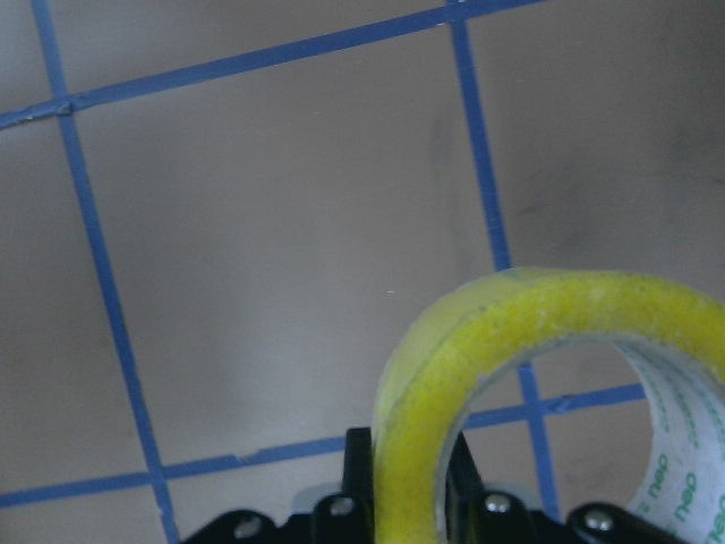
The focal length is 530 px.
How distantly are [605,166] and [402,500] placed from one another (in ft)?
0.815

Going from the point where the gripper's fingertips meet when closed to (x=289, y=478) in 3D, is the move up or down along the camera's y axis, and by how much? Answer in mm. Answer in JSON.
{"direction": "down", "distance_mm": 75}

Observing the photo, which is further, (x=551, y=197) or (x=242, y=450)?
(x=242, y=450)

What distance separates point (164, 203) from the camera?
32.4 centimetres

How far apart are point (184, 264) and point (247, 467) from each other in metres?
0.136

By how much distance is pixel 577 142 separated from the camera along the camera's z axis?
0.304 metres

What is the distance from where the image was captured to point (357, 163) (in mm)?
314

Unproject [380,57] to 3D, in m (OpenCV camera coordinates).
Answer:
(0.009, -0.125, 0.306)

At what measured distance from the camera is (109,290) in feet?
1.090

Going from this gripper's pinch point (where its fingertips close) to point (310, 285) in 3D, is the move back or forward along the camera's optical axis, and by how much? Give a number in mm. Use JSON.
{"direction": "forward", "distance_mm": 164}

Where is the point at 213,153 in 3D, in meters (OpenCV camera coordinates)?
(-0.091, -0.072, 0.318)

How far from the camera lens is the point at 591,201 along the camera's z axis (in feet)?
1.009

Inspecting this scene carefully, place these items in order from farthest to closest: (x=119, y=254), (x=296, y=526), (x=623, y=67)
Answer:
(x=119, y=254), (x=623, y=67), (x=296, y=526)

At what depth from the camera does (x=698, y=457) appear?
15.4 cm

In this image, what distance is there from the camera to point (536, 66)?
0.987 ft

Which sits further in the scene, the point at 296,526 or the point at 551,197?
the point at 551,197

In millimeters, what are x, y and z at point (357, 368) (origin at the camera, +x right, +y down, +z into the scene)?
(-5, 60, 328)

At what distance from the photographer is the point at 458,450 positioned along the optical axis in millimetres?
141

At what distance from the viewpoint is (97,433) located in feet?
1.129

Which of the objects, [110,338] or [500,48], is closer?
[500,48]

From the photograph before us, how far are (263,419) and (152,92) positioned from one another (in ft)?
0.698

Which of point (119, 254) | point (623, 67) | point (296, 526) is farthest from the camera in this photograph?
point (119, 254)

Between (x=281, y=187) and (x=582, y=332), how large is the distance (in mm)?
227

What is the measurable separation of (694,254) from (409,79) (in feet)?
0.641

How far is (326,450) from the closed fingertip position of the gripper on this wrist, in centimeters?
18.7

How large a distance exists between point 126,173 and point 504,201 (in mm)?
230

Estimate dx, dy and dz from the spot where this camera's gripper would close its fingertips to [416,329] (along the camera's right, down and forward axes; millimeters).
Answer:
(6, -38, 19)
